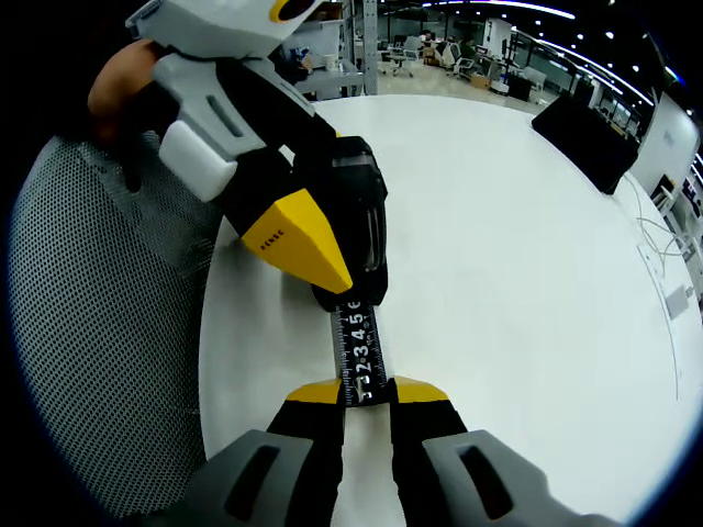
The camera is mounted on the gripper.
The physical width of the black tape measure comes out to 2 cm.
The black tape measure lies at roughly 12 cm from the camera.
